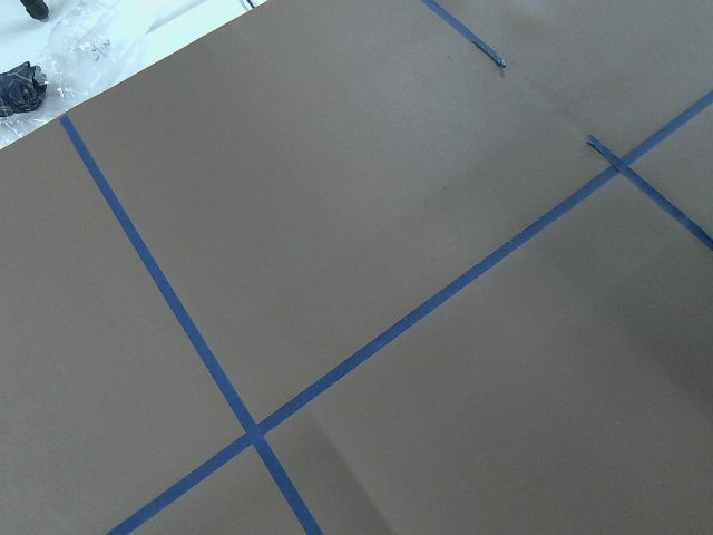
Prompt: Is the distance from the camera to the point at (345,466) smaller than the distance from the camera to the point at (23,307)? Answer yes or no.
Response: Yes.

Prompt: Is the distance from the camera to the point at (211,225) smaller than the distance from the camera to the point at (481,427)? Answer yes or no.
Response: No.

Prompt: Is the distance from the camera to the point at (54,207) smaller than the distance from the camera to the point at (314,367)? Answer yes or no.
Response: No.

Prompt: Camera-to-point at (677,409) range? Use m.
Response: 0.392

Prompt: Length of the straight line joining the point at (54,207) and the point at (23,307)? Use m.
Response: 0.101

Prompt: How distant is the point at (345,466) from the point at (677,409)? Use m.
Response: 0.256

